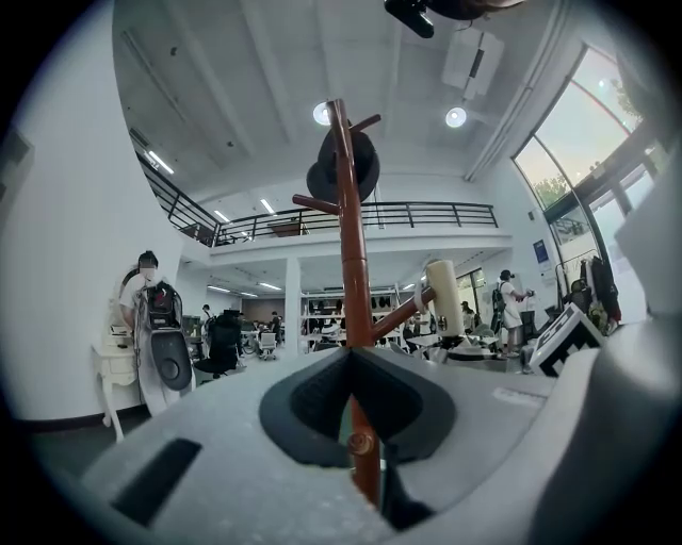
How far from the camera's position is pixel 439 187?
388.4 centimetres

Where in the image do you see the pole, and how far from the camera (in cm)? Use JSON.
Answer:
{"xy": [348, 246], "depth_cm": 20.0}

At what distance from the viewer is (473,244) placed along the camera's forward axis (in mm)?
3079

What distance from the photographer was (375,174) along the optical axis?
27.3 centimetres

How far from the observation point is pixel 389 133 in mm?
3418

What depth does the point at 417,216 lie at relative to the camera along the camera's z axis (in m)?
3.489

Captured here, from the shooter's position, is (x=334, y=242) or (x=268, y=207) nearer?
(x=334, y=242)

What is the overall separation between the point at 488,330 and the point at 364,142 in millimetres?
2534

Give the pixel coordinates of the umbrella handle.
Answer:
(444, 298)

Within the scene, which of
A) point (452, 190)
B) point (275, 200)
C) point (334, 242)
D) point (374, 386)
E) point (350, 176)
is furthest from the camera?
point (275, 200)

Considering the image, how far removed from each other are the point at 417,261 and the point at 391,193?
6.387 feet

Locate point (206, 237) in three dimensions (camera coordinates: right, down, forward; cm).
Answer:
(-363.5, -88.1, 345.8)

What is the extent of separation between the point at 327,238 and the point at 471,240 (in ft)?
10.688

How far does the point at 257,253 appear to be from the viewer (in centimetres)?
326.9

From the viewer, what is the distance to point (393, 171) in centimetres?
386.6

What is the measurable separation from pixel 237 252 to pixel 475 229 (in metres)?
5.575

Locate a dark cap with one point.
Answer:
(357, 171)

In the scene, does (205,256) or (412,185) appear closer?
(205,256)

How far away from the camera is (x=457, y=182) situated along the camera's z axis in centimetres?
386.5

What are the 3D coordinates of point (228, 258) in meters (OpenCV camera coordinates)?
(-2.708, -0.306, 3.317)
